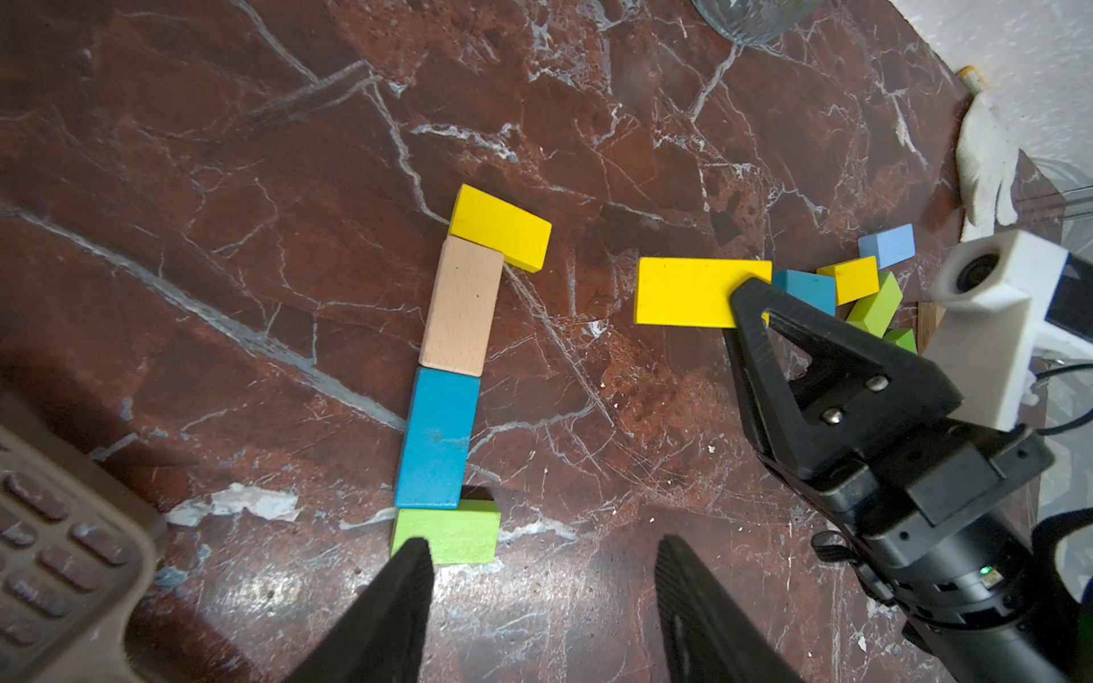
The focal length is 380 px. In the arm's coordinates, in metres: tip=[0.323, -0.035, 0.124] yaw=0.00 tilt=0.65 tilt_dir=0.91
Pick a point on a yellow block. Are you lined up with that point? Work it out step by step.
Yellow block: at (679, 293)
Spot straight below the gripper: (458, 459)
Offset right in the picture ≈ 0.094 m
Offset up in the picture ≈ 0.073 m
Picture right, in the arm's axes = (cos(yaw), sin(yaw)) = (cos(0.00), sin(0.00)) = (1.000, 0.000)
Picture up, in the arm's axes = (-sin(yaw), cos(yaw)) = (0.000, 1.000)
Move = offset right × picture right + offset up × picture up = 0.094 × (1.000, 0.000) + 0.073 × (0.000, 1.000) = (0.094, 0.073) m
New position = tip + move = (0.323, -0.035) + (0.094, 0.073) = (0.417, 0.038) m
Distance to move = √(0.094² + 0.073²) = 0.119 m
Lined up (within 0.02 m)? 0.119 ≥ 0.02, so no
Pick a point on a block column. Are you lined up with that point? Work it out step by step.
Block column: at (440, 437)
Spot straight below the gripper: (458, 459)
Offset right in the picture ≈ -0.008 m
Offset up in the picture ≈ 0.010 m
Picture right, in the arm's axes = (cos(yaw), sin(yaw)) = (cos(0.00), sin(0.00)) = (1.000, 0.000)
Picture up, in the arm's axes = (-sin(yaw), cos(yaw)) = (0.000, 1.000)
Move = offset right × picture right + offset up × picture up = -0.008 × (1.000, 0.000) + 0.010 × (0.000, 1.000) = (-0.008, 0.010) m
New position = tip + move = (0.323, -0.035) + (-0.008, 0.010) = (0.315, -0.025) m
Distance to move = √((-0.008)² + 0.010²) = 0.013 m
Lined up (within 0.02 m)? 0.013 < 0.02, so yes
